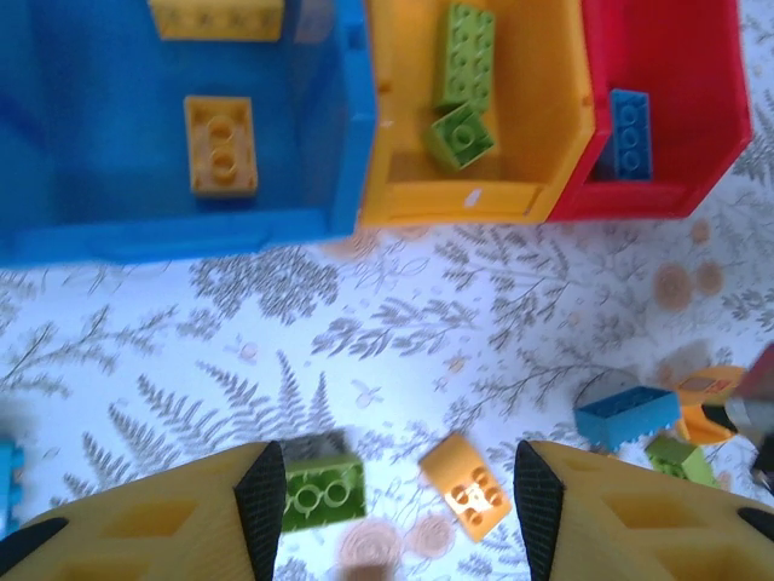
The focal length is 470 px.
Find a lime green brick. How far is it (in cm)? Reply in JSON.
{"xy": [457, 138], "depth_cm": 29.2}
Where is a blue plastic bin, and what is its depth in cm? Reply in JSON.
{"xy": [94, 187], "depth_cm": 24.0}
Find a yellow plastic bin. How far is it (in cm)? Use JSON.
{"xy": [538, 120], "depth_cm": 27.6}
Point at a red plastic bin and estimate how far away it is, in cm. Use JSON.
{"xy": [675, 51], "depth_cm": 31.8}
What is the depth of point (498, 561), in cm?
30.7
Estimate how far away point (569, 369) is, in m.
0.330
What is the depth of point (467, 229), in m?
0.310
